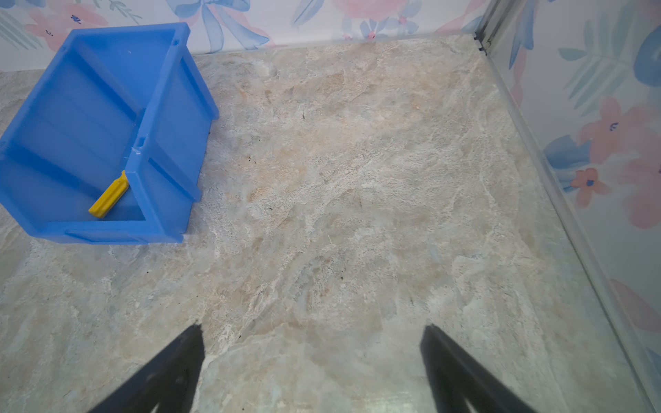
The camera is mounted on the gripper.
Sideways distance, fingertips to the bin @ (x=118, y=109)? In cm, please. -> Estimate: 30.7 cm to the left.
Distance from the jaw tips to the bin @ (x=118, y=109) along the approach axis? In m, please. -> It's 0.298 m.
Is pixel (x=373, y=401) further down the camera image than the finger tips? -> Yes.
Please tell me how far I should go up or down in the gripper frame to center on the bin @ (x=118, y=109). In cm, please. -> The gripper should go 5.5 cm up.
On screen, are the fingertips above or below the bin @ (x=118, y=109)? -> The fingertips appear below the bin @ (x=118, y=109) in the frame.
